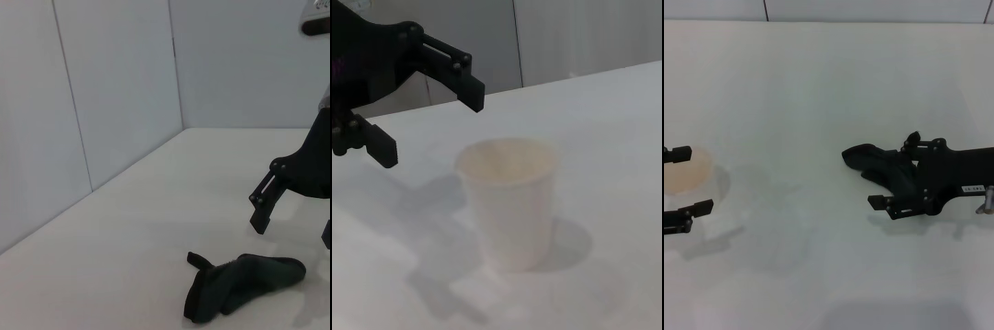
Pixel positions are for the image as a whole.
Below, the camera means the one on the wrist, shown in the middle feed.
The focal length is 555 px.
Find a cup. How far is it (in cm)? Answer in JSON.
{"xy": [509, 198], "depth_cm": 37.5}
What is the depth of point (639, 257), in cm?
42.5
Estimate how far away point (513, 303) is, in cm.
39.2
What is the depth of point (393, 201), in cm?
53.0
